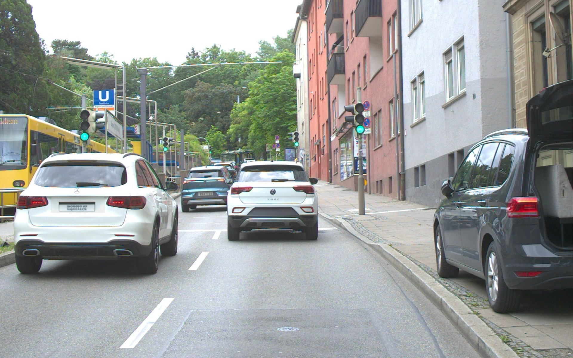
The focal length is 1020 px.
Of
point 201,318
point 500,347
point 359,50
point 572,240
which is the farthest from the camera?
point 359,50

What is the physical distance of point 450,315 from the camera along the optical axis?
33.5 feet

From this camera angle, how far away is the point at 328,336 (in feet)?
30.2

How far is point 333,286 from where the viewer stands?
1278 centimetres

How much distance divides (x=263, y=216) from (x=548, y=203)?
34.5 feet

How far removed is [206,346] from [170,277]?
506cm

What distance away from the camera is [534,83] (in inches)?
721

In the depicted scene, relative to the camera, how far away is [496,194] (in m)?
9.56

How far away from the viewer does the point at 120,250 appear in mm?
12376

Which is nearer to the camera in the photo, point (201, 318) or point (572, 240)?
point (572, 240)

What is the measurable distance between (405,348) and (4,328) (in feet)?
12.3

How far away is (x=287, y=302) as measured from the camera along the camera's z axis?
11.4m

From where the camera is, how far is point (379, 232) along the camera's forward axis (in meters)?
21.3

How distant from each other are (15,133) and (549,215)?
91.7ft

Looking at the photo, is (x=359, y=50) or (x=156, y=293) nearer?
(x=156, y=293)

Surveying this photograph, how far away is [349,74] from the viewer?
50272 millimetres

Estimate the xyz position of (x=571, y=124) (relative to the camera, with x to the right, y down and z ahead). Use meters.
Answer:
(2.44, -0.43, 8.70)

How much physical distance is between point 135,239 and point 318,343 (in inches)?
167

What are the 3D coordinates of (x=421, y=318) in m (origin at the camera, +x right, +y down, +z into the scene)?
(1.38, 1.44, 10.36)

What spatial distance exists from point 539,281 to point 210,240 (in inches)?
495

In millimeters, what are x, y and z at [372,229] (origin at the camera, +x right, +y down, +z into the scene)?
(1893, 1159, 22150)

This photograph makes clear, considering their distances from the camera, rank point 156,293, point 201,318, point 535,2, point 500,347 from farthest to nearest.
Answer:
1. point 535,2
2. point 156,293
3. point 201,318
4. point 500,347

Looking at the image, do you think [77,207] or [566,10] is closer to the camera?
[77,207]
